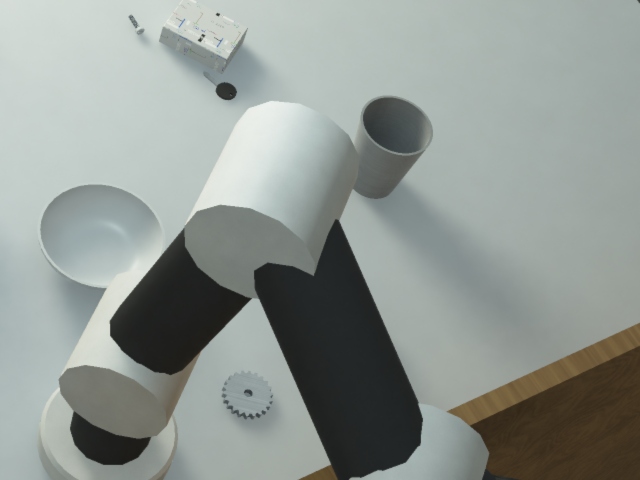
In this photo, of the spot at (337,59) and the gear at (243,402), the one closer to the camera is the gear at (243,402).
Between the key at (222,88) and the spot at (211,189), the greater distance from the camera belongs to the key at (222,88).
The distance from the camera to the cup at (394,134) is 1.8 m.
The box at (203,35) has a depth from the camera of 1.9 m.
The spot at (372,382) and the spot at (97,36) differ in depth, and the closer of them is the spot at (372,382).
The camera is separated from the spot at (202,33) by 1.9 m.
